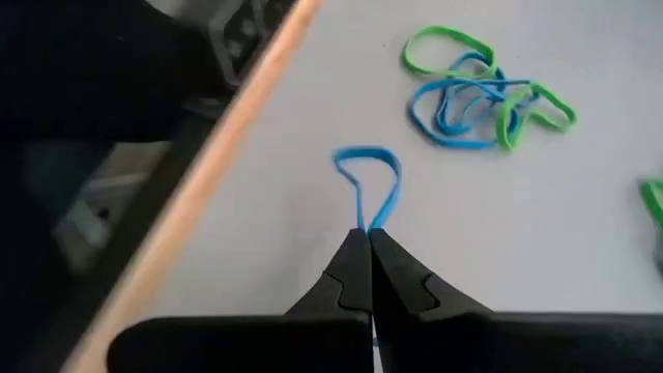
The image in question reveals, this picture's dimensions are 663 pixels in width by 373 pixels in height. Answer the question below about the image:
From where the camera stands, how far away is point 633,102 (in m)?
0.245

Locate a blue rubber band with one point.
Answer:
(369,187)

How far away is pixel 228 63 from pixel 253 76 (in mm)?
33

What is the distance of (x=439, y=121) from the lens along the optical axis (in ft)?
0.726

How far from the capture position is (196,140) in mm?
206

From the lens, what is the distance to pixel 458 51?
250mm

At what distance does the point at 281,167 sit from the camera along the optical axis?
0.204 m

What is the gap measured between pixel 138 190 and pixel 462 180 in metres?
0.194

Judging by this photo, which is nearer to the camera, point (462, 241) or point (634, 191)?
point (462, 241)

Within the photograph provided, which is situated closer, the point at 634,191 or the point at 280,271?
the point at 280,271

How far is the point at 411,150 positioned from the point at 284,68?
0.342 ft

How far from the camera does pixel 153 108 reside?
0.221m

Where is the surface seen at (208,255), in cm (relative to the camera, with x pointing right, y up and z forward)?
(-6.8, -3.6, 18.0)

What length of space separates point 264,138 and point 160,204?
7.2 cm

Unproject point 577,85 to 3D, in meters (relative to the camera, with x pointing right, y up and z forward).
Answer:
(0.180, 0.076, 0.247)

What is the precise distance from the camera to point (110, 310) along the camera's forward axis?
6.51 inches

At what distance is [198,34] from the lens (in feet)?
0.566

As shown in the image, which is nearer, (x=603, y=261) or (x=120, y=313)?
(x=120, y=313)
